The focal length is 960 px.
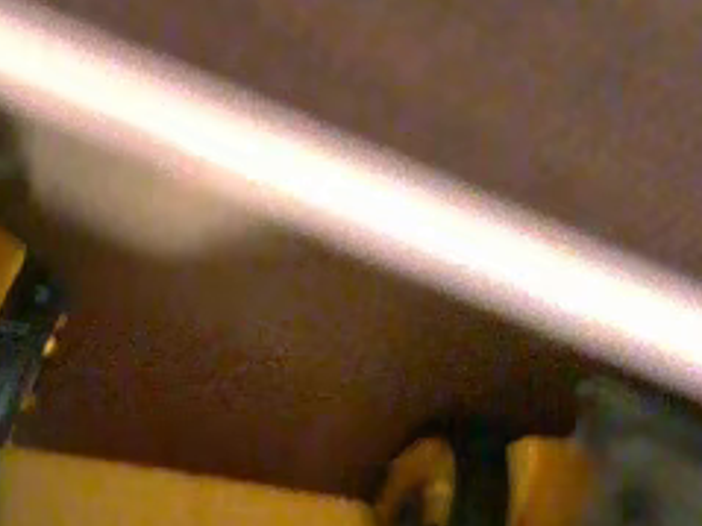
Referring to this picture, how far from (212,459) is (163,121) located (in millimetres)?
52

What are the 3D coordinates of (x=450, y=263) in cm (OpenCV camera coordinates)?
(1.4, 0.0, 14.6)

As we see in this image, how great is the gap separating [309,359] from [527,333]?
32 mm

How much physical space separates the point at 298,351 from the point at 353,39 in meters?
0.05

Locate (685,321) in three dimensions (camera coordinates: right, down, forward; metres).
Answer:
(0.048, 0.009, 0.155)

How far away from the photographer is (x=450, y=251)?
0.479ft

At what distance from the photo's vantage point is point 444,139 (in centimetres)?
14.2

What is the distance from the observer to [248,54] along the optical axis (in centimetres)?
13.4

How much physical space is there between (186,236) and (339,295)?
0.02 m

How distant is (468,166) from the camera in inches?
5.66

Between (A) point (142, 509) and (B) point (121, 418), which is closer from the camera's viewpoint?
(A) point (142, 509)

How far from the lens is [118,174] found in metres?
0.13

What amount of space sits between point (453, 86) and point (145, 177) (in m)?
0.05

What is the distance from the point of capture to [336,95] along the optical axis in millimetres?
138

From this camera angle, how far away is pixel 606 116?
5.75 inches

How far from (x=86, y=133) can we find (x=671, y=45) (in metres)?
0.08

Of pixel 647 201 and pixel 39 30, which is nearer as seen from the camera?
pixel 39 30

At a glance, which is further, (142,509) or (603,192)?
(603,192)

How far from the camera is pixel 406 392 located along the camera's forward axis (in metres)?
0.15

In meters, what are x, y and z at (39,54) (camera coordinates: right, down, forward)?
(-0.044, -0.030, 0.129)

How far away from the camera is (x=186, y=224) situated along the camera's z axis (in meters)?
0.14
